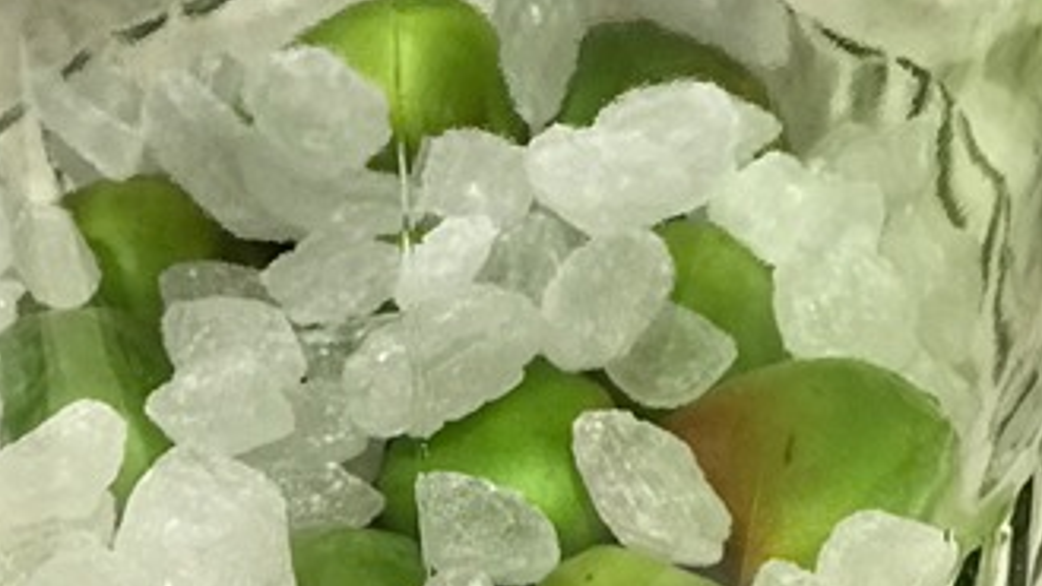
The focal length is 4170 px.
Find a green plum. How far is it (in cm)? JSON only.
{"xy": [815, 454], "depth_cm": 56.6}
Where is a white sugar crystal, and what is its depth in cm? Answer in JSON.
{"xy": [207, 555], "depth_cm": 55.9}
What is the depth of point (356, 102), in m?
0.59
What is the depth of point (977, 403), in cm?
59.2
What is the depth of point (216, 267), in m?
0.58
